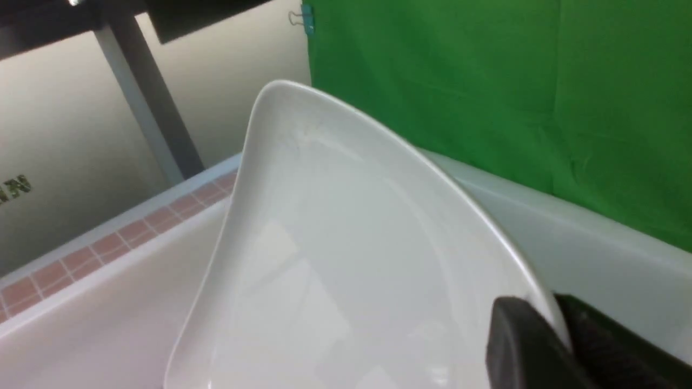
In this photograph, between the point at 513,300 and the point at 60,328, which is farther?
the point at 60,328

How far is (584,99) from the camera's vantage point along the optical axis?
1.166ft

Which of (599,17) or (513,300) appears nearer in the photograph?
(513,300)

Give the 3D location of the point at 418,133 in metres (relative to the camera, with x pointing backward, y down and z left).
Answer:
(-0.500, -0.071, -0.064)

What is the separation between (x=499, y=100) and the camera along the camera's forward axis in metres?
0.410

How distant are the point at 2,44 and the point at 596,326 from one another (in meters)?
0.746

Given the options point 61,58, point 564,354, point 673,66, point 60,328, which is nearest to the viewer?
point 564,354

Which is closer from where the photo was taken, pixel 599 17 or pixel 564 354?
pixel 564 354

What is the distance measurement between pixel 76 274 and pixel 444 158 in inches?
15.28

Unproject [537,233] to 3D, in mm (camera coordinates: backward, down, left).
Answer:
(-389, 23, -143)

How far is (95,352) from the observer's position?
16.69 inches

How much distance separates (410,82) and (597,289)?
0.814 ft

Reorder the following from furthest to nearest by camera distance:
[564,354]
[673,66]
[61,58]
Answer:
[61,58]
[673,66]
[564,354]

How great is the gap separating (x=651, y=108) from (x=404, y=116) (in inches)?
9.14

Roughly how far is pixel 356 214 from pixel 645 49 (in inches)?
9.97

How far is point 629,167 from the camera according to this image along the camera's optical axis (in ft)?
1.153

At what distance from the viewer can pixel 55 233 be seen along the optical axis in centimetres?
81.0

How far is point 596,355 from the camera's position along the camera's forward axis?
3.43 inches

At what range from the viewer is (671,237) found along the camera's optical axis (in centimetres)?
34.5

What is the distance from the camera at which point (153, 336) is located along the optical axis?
45.4 cm

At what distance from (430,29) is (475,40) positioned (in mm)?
48

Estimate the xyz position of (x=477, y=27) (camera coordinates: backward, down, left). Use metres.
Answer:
(-0.397, -0.142, -0.097)

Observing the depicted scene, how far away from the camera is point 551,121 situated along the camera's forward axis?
383 millimetres
